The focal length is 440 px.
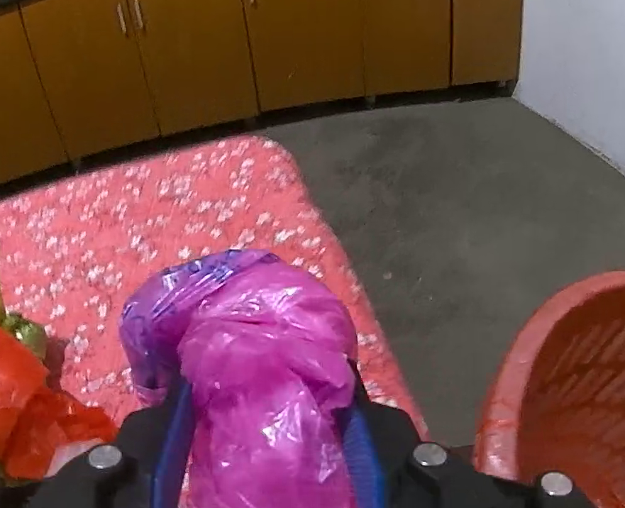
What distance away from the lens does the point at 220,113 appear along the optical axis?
1.507m

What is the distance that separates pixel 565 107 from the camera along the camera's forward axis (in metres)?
1.443

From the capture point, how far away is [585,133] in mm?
1374

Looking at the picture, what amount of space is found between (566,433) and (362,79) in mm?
1489

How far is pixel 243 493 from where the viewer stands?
0.092m

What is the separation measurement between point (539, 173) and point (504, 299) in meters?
0.604

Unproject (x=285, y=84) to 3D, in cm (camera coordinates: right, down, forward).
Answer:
(-8.8, -61.5, 149.9)

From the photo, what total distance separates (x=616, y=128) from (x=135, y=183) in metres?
1.538

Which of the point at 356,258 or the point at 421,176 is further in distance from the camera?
the point at 421,176

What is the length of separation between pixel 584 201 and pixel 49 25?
5.877 ft

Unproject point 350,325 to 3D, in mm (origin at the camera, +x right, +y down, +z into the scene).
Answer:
(11, 20, 122)

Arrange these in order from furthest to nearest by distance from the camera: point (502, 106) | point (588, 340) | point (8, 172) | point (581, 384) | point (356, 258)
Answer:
1. point (502, 106)
2. point (8, 172)
3. point (356, 258)
4. point (581, 384)
5. point (588, 340)

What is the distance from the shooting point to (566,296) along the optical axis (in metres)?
0.222

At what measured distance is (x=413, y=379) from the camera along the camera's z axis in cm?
75.5

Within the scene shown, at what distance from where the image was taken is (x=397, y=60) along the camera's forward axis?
1528 mm

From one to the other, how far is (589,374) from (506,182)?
1.071 metres

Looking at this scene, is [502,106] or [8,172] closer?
[8,172]

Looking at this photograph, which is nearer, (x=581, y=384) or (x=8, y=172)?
(x=581, y=384)

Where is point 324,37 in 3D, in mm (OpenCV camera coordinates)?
(57, -767, 1417)

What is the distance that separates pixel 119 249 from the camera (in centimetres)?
28.7

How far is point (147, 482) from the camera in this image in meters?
0.067

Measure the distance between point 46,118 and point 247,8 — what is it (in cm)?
81.5

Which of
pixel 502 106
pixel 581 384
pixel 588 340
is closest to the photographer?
pixel 588 340
